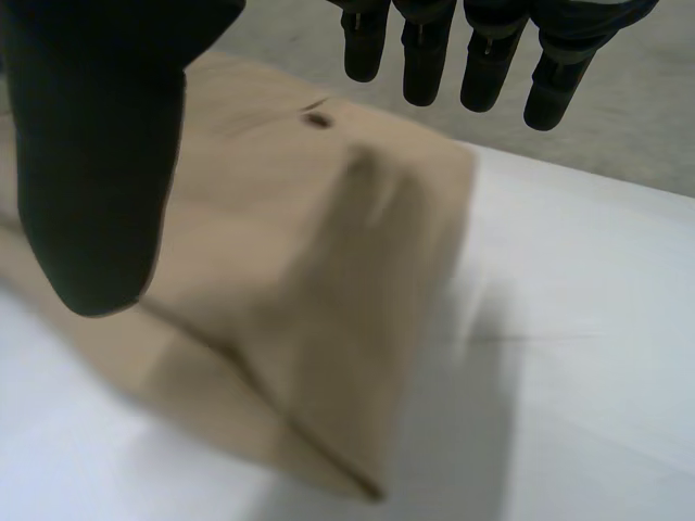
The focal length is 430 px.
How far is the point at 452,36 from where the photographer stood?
627mm

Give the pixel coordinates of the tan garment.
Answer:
(293,282)

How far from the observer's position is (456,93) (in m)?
0.657
